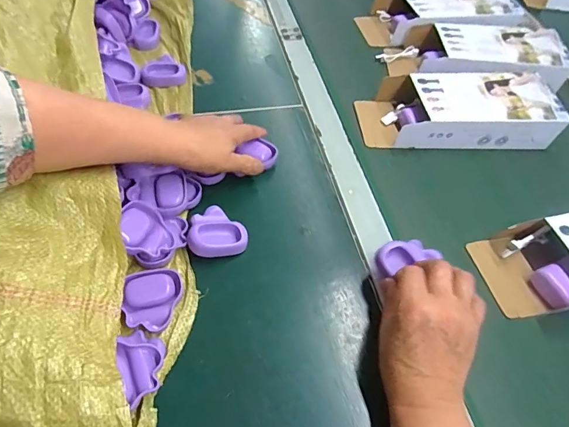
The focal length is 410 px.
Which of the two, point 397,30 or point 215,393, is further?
point 397,30

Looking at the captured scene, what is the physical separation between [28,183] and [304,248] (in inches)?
10.94

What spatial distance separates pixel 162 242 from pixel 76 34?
0.272 metres

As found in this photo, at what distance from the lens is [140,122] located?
0.374 m

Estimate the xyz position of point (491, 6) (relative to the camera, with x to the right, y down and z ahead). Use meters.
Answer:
(0.328, -0.328, 0.702)

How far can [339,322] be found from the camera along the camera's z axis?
0.395 m

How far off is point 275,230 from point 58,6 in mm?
375

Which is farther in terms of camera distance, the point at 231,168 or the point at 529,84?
the point at 529,84

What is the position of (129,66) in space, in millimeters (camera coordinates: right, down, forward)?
(-220, -206, 582)

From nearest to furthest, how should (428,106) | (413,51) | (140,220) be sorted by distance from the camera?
(140,220) < (428,106) < (413,51)

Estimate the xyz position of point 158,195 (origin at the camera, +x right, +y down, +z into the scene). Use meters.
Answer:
(-0.136, -0.018, 0.438)

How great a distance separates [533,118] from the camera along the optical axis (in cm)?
53.4

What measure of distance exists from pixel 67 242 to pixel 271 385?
8.92 inches

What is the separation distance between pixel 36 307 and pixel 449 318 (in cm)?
32.2

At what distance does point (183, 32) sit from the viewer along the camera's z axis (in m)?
0.661

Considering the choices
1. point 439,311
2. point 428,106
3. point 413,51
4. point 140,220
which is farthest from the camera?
point 413,51

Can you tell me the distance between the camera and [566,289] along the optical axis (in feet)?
1.376

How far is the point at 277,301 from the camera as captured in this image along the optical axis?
40.8 cm

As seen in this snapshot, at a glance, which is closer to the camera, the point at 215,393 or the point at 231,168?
the point at 215,393

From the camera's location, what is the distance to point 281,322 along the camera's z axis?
393 mm

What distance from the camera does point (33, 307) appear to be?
29.8 cm

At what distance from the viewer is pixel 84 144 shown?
35.0cm

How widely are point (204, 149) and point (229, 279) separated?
0.447 ft
